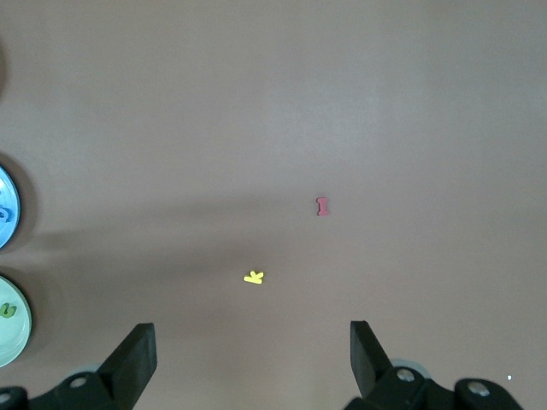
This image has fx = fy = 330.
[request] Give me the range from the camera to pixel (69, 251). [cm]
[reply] ~60.9 cm
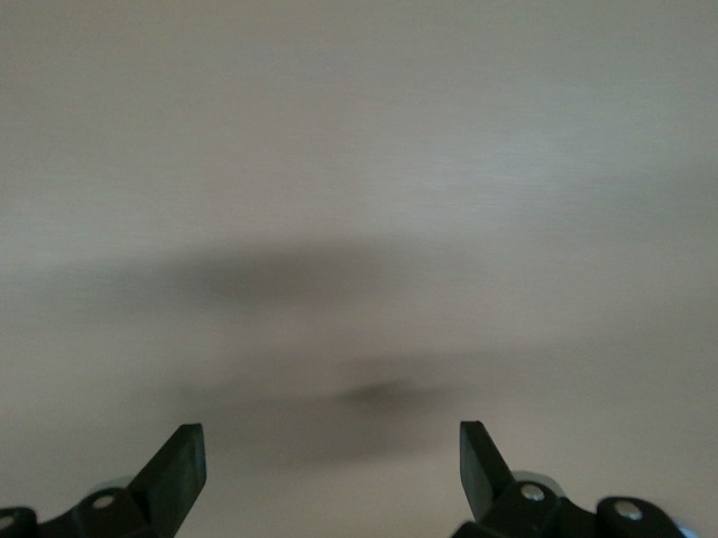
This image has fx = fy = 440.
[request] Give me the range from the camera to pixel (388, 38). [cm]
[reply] ~19.4 cm
